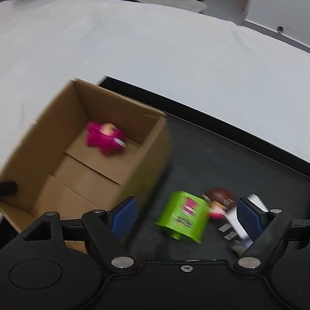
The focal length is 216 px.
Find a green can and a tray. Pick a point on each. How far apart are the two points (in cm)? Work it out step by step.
Green can: pixel (184, 218), depth ≈ 24.4 cm
Tray: pixel (252, 157), depth ≈ 33.5 cm
Difference in the image plane ≈ 12.7 cm
Depth difference = 33.5 - 24.4 = 9.1 cm
Total distance = √(difference in the image plane² + depth difference²) = √(12.7² + 9.1²) = 15.6 cm
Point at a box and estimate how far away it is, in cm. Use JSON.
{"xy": [148, 161], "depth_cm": 23.4}
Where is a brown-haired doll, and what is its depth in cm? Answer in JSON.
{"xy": [220, 199], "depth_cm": 27.6}
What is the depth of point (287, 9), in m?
1.110
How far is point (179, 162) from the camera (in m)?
0.326
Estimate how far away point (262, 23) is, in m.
1.302
